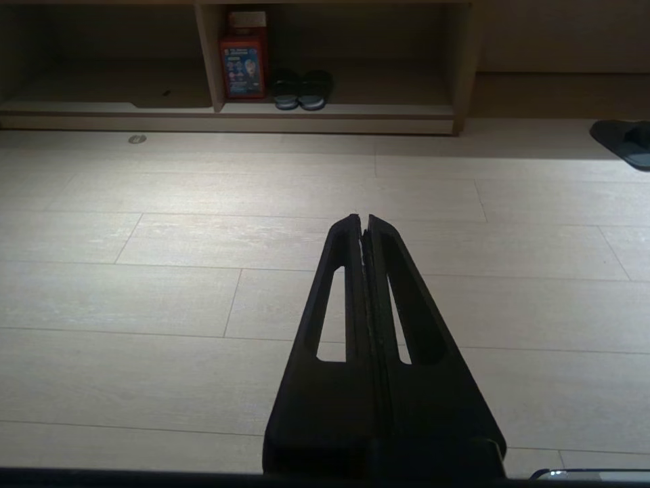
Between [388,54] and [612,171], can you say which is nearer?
[612,171]

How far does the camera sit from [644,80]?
1748mm

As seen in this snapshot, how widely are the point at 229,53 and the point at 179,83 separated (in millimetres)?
311

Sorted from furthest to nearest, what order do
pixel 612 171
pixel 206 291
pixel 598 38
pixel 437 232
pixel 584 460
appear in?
pixel 598 38 → pixel 612 171 → pixel 437 232 → pixel 206 291 → pixel 584 460

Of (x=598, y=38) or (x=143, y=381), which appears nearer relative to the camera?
(x=143, y=381)

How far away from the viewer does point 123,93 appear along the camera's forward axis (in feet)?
5.22

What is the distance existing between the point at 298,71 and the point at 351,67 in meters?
0.21

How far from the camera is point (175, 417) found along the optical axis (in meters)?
0.77

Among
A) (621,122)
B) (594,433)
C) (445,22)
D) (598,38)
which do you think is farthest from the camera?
(598,38)

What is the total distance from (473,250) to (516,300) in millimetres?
170

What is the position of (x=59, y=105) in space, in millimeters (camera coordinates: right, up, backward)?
(-932, 487, -1536)

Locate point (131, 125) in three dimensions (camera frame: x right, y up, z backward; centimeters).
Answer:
(-66.5, 40.9, -150.9)

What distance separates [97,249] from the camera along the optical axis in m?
1.09

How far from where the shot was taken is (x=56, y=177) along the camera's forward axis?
1.32 m

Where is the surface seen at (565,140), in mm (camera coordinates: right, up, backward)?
(788, 339, -1439)

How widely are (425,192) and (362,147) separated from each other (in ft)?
0.96

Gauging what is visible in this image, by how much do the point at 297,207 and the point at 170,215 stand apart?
342mm

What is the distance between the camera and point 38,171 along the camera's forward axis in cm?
134.9

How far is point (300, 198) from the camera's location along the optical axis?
4.065 ft

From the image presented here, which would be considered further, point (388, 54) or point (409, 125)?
point (388, 54)

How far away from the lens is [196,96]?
155.4cm

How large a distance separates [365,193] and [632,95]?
119.9 centimetres

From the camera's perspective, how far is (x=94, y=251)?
3.560ft
